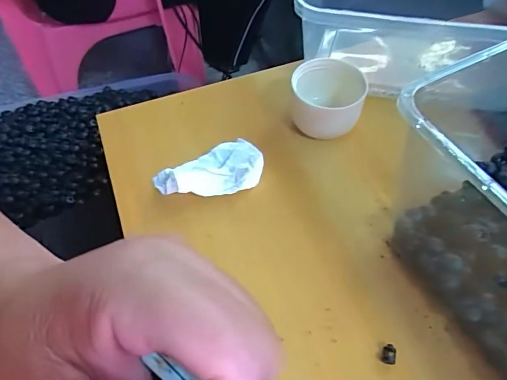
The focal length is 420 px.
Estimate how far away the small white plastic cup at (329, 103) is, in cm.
39.1
